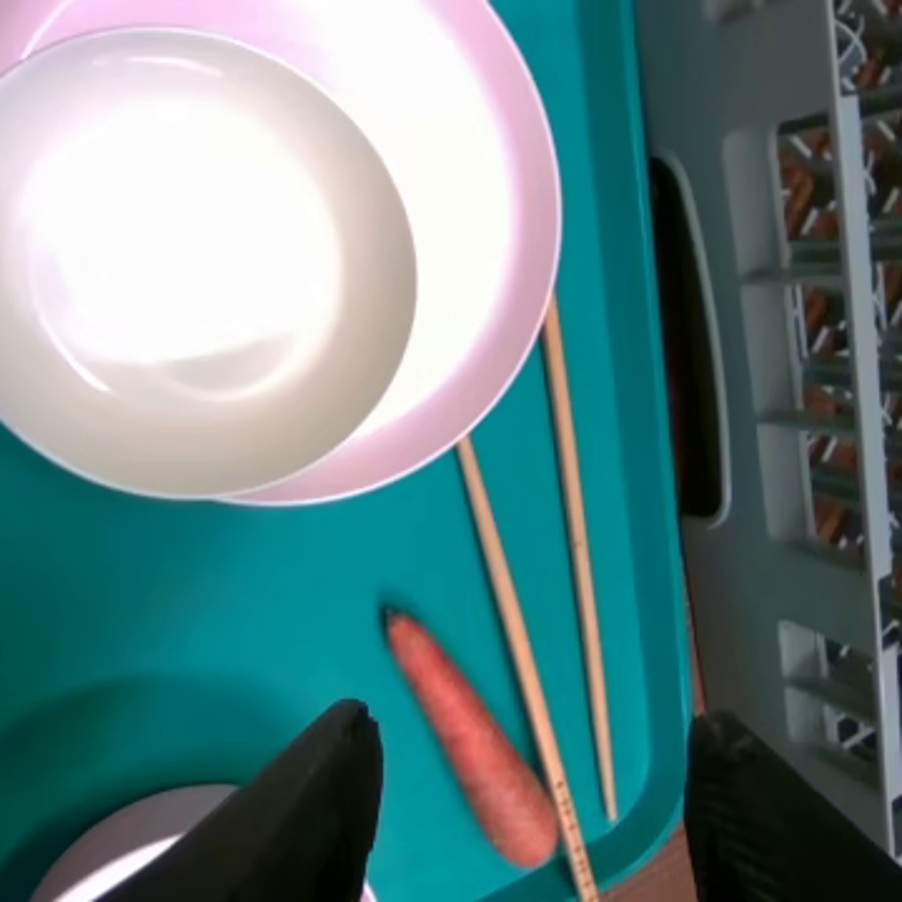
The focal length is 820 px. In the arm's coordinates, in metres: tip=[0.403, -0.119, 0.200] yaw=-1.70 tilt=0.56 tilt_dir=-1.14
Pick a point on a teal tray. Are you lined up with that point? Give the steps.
Teal tray: pixel (36, 647)
Going straight down, the gripper lands at: (262, 475)
Error right in the picture ~ -0.066 m
Error up in the picture ~ -0.054 m
Picture right, in the arm's axes = (cos(yaw), sin(yaw)) = (cos(-1.70), sin(-1.70)) = (-0.129, -0.992)
Picture up, in the arm's axes = (-sin(yaw), cos(yaw)) = (0.992, -0.129)
Move = error right * picture right + error up * picture up = -0.066 * (-0.129, -0.992) + (-0.054) * (0.992, -0.129) = (-0.045, 0.072) m
Goal = tip + move = (0.403, -0.119) + (-0.045, 0.072) = (0.358, -0.047) m
Distance to move = sqrt((-0.045)**2 + 0.072**2) = 0.085 m
Lined up (within 0.02 m)? 0.085 >= 0.02, so no
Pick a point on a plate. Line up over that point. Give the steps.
Plate: pixel (414, 61)
Going straight down, the gripper lands at: (262, 475)
Error right in the picture ~ 0.057 m
Error up in the picture ~ 0.133 m
Picture right, in the arm's axes = (cos(yaw), sin(yaw)) = (cos(-1.70), sin(-1.70)) = (-0.129, -0.992)
Picture up, in the arm's axes = (-sin(yaw), cos(yaw)) = (0.992, -0.129)
Move = error right * picture right + error up * picture up = 0.057 * (-0.129, -0.992) + 0.133 * (0.992, -0.129) = (0.125, -0.074) m
Goal = tip + move = (0.403, -0.119) + (0.125, -0.074) = (0.528, -0.193) m
Distance to move = sqrt(0.125**2 + (-0.074)**2) = 0.145 m
Lined up to begin with (within 0.02 m)? 0.145 >= 0.02, so no
